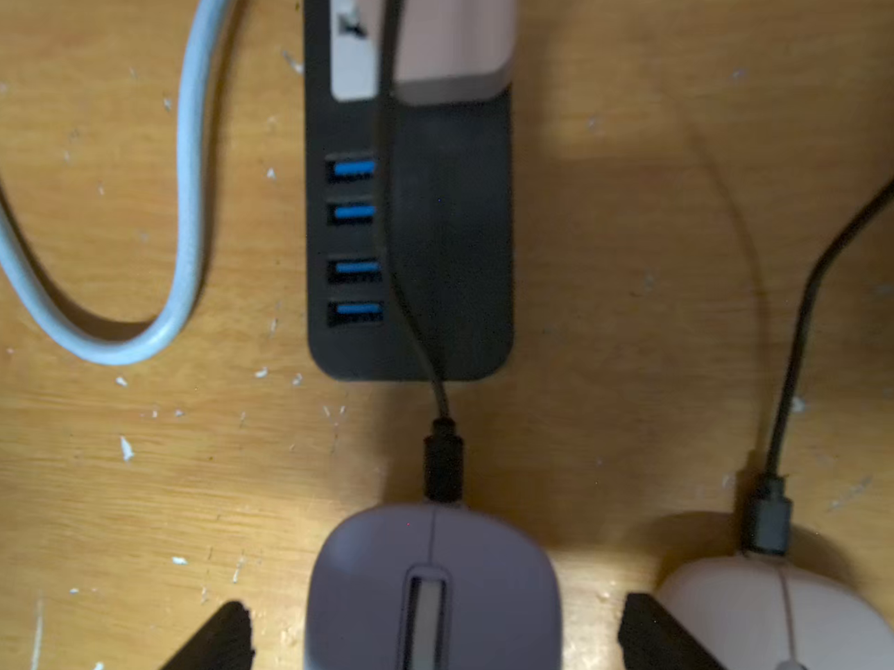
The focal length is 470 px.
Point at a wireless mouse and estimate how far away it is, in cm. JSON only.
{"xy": [433, 605], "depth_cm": 9.7}
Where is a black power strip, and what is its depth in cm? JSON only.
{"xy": [451, 241], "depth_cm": 10.1}
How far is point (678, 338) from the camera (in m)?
0.124
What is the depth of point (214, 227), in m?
0.146
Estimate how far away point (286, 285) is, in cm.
14.2
